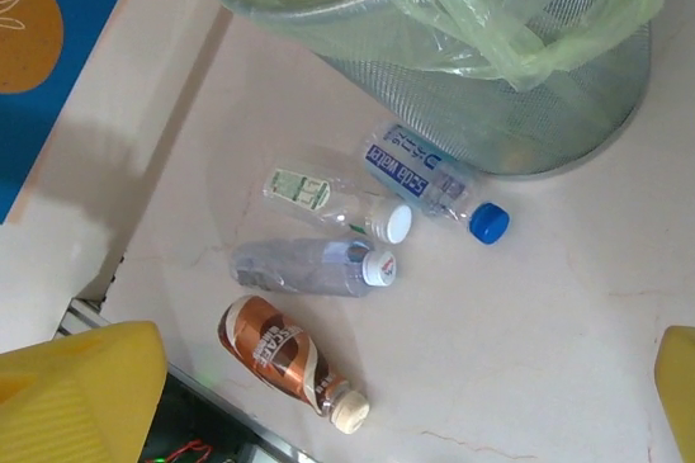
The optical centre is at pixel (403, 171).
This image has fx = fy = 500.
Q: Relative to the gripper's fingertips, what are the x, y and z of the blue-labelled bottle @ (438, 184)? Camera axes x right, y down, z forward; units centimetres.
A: (2.8, -2.2, 33.2)
